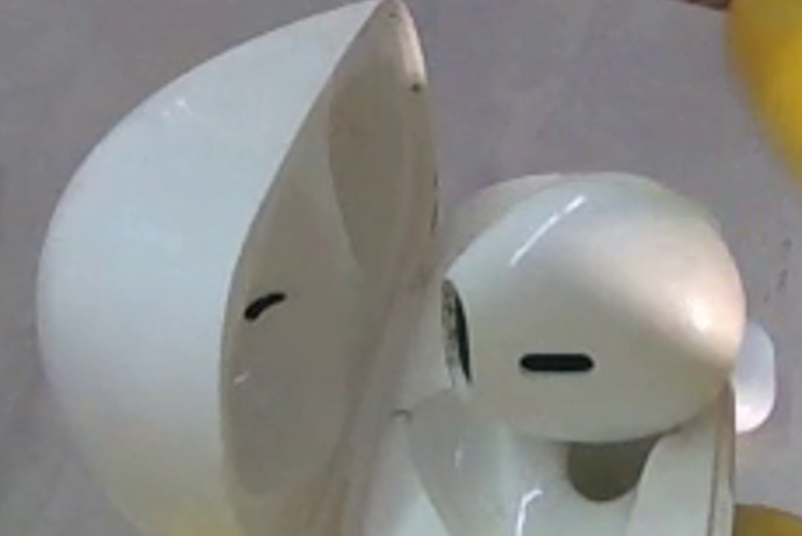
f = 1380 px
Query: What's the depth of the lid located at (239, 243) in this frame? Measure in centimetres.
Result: About 6.5 centimetres
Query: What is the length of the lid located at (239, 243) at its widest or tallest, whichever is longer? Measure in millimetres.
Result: About 31 millimetres
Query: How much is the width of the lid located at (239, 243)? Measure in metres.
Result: About 0.021 metres
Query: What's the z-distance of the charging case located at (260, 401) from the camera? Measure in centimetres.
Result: About 6.5 centimetres
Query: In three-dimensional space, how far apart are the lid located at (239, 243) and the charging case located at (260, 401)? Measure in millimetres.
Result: About 8 millimetres
